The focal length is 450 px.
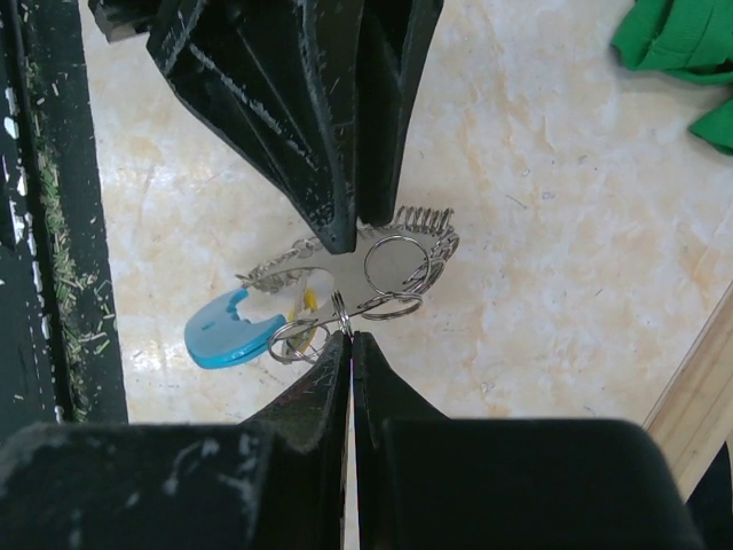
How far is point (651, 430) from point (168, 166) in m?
0.430

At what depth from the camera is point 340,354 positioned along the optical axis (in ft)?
0.381

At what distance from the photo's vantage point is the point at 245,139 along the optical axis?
0.474 ft

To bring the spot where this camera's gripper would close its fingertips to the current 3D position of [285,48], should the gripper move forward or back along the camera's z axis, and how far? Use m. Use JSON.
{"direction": "back", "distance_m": 0.034}

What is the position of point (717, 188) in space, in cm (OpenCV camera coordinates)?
(28.4, -7.3, 35.9)

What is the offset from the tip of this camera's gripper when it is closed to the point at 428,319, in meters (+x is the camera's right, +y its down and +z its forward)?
(0.050, 0.010, 0.187)

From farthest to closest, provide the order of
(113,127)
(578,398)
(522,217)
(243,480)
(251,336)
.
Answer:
(578,398), (522,217), (113,127), (251,336), (243,480)

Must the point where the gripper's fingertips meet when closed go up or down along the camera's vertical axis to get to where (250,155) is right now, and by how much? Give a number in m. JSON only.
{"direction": "up", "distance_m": 0.060}

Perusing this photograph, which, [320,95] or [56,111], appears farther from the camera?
[56,111]

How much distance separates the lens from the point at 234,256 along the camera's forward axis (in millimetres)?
304

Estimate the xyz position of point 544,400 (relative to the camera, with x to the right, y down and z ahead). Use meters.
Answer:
(0.146, 0.100, 0.366)

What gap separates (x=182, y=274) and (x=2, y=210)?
0.368 feet

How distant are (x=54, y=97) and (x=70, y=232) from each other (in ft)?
0.278

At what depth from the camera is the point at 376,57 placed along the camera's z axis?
0.422 feet

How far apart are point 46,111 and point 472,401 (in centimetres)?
35.9

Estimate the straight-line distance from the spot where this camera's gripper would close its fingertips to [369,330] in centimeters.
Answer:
18.3

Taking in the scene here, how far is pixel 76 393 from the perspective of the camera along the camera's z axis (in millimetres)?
317

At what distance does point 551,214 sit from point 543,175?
30 millimetres

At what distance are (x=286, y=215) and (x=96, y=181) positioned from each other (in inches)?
4.96

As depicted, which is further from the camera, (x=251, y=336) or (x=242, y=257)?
(x=242, y=257)

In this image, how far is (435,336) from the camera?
340mm

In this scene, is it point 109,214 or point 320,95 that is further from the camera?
point 109,214

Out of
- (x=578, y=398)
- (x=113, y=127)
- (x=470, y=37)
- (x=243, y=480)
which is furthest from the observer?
(x=578, y=398)

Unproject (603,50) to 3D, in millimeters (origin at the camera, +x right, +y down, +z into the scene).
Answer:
(172, -166, 323)

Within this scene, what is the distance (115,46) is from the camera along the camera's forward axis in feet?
0.886

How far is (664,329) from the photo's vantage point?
374 millimetres

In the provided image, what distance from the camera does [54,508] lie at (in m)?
0.030
